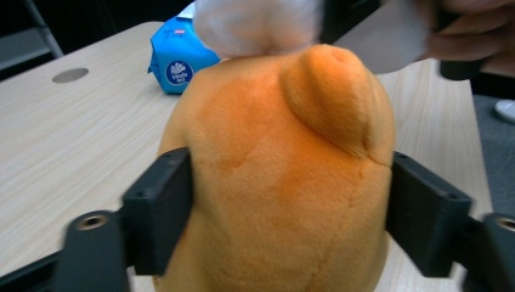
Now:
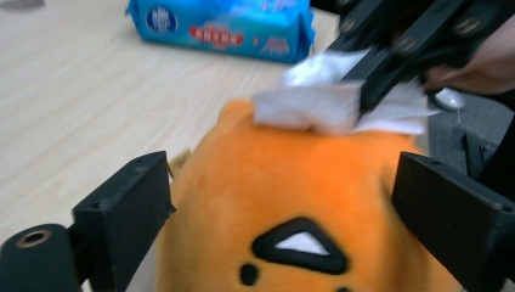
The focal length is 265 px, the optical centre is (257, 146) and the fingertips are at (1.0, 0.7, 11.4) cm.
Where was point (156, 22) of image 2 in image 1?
[174, 74]
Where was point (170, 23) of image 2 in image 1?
[187, 74]
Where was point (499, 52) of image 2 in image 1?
out of view
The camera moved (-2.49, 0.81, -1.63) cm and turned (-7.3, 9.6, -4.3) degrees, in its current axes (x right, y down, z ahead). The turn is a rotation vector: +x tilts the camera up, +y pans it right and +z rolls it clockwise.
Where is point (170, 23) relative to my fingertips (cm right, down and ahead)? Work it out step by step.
Same point in image 1: (187, 74)
Lens distortion: small
Without the rotation = (187, 74) rotated by (7.3, -9.6, 4.3) degrees = (140, 23)
Parallax in x = 140 - 170 = -30 px
Pixels from centre = 140 - 257 = -117 px
Depth = (focal length · move right - pixels from centre · move ahead) / parallax = (265 · (-2.49) - (-117) · (-1.63)) / (-30) = (-659.85 - 190.71) / (-30) = -850.56 / (-30) = 28.4 cm
Right of the camera = (x - centre x) · depth / focal length = (170 - 257) · 28.4 / 265 = -9.3 cm
Down from the camera = (y - centre y) · depth / focal length = (23 - 146) · 28.4 / 265 = -13.2 cm
Offset = (right, down, depth) - fingertips = (-9.3, -13.2, 28.4) - (1.0, 0.7, 11.4) = (-10.3, -13.9, 17.0) cm
Between the fingers? no
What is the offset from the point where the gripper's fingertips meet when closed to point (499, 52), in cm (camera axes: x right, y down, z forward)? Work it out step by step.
Same point in image 1: out of view, so can't triangulate
Depth by eye ≈ 13.2 cm
Right of the camera = (x - centre x) · depth / focal length = (499 - 257) · 13.2 / 265 = 12.1 cm
Down from the camera = (y - centre y) · depth / focal length = (52 - 146) · 13.2 / 265 = -4.7 cm
Offset = (right, down, depth) - fingertips = (12.1, -4.7, 13.2) - (1.0, 0.7, 11.4) = (11.1, -5.4, 1.8) cm
Between the fingers? no
